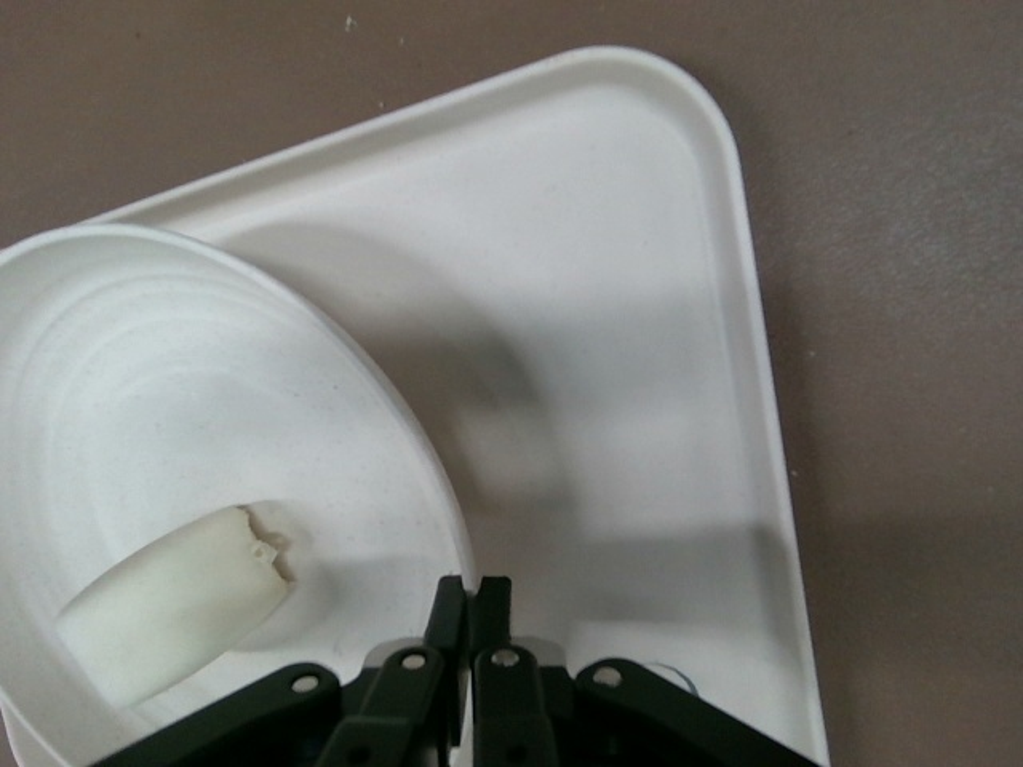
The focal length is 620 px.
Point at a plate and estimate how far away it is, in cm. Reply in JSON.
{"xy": [384, 390], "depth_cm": 15.5}
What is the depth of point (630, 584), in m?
0.169
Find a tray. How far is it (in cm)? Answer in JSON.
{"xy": [704, 350], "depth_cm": 15.4}
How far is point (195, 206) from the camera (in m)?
0.197
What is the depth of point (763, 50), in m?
0.144
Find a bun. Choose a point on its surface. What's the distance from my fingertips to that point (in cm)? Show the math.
Where the fingertips would meet: at (474, 611), depth ≈ 16.4 cm
Bun: at (181, 601), depth ≈ 16.5 cm
Forward = object depth - fingertip depth = 16.5 - 16.4 = 0.1 cm
Right of the fingertips ≈ -7.9 cm
Down from the fingertips ≈ -0.2 cm
Straight-line distance = √(forward² + right² + down²) = √(0.1² + (-7.9)² + (-0.2)²) = 7.9 cm
